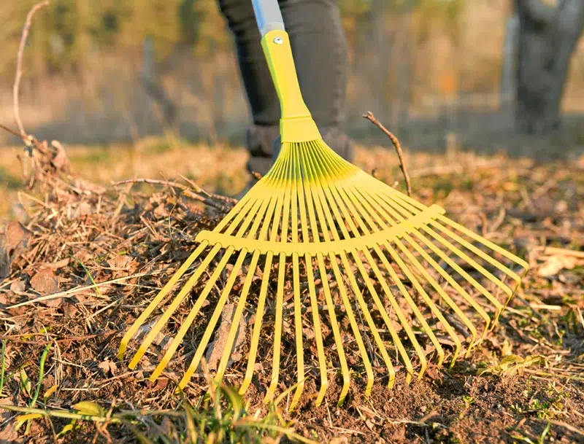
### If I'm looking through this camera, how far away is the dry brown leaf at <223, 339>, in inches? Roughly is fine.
Roughly 31 inches from the viewpoint.

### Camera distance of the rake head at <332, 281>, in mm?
It's about 856 millimetres away.

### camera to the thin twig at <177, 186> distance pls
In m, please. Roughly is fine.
Its depth is about 0.89 metres.

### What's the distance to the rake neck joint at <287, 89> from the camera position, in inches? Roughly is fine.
Close to 34 inches.

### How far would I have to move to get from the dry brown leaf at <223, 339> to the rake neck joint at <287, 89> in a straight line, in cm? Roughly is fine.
Just about 28 centimetres.

